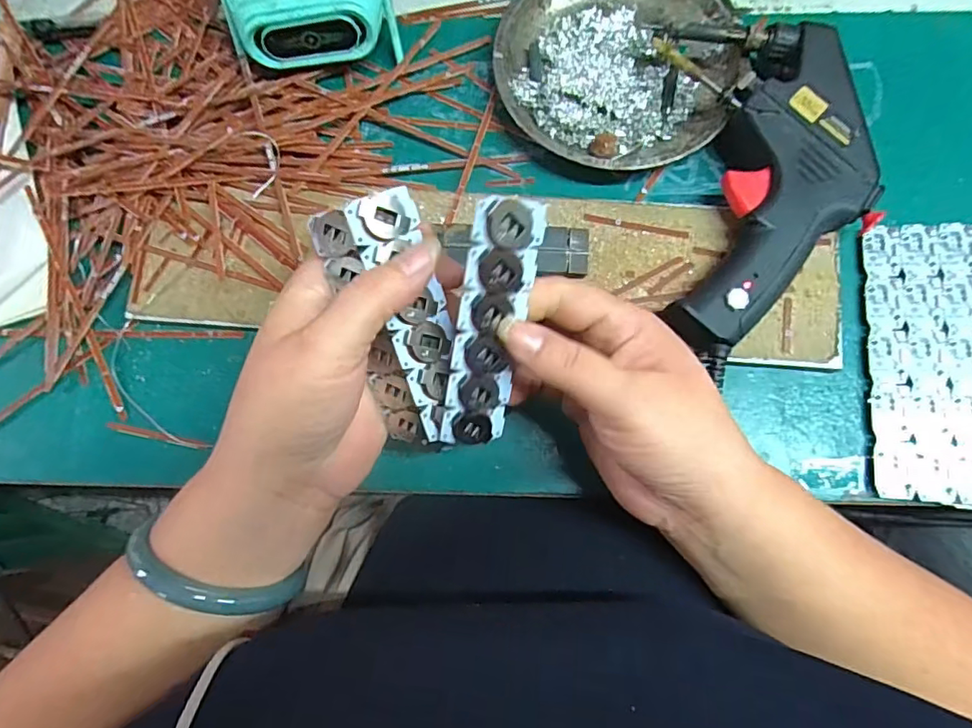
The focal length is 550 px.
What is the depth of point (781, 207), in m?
0.278
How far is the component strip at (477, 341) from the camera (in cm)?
22.4
